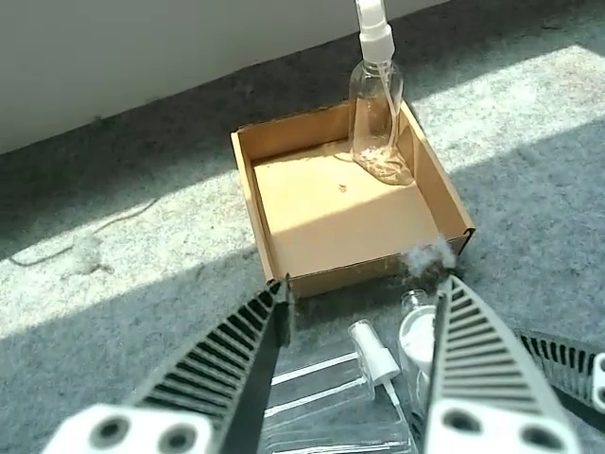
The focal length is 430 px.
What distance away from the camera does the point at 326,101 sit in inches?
16.57

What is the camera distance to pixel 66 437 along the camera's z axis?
7.3 centimetres

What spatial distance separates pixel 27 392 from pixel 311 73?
1.227ft

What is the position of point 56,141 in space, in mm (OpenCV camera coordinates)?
(-247, -86, 432)

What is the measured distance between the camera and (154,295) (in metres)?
0.339

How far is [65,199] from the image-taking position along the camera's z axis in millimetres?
395

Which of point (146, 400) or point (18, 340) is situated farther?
point (18, 340)

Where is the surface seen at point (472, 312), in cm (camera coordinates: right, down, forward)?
(4.2, 2.1, 10.6)

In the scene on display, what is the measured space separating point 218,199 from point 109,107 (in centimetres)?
17.3

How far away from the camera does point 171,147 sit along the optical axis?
0.413 meters

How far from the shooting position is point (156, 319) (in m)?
0.329

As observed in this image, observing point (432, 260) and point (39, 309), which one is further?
point (39, 309)

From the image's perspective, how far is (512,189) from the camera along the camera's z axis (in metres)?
0.352

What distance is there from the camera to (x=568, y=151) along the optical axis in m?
0.364

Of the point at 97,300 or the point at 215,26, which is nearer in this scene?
the point at 97,300

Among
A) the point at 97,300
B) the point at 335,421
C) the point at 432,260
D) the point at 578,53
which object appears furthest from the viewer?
the point at 578,53

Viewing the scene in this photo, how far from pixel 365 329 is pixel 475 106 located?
0.791 ft

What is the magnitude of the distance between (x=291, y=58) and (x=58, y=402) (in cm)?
37.8

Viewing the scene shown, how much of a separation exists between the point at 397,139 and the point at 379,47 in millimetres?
106

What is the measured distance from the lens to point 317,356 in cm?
30.2

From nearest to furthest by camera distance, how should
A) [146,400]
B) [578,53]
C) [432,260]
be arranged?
[146,400] → [432,260] → [578,53]

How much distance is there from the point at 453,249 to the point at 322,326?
0.111m

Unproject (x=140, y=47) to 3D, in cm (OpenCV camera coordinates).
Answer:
(-15.4, -17.0, 40.8)
